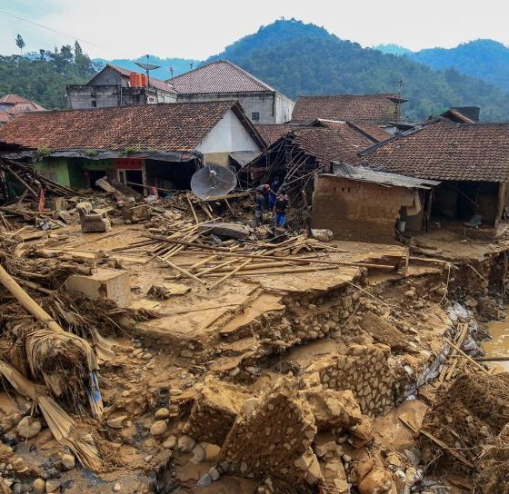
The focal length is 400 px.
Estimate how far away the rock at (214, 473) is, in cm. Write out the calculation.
Edges: (214, 466), (214, 481)
True span: about 16.9 cm
Apparent span = 481 - 466 = 15 px
Distance = focal length * true span / apparent span = 400 * 16.9 / 15 = 450.7 cm
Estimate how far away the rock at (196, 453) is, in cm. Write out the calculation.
Edges: (197, 444), (197, 463)
True span: about 22.2 cm
Apparent span = 463 - 444 = 19 px
Distance = focal length * true span / apparent span = 400 * 22.2 / 19 = 467.4 cm
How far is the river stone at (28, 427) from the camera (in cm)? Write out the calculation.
Edges: (15, 427), (41, 427)
True span: about 29.6 cm
Apparent span = 41 - 15 = 26 px
Distance = focal length * true span / apparent span = 400 * 29.6 / 26 = 455.4 cm
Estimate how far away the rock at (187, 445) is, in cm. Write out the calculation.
Edges: (177, 444), (195, 444)
True span: about 21.2 cm
Apparent span = 195 - 177 = 18 px
Distance = focal length * true span / apparent span = 400 * 21.2 / 18 = 471.1 cm
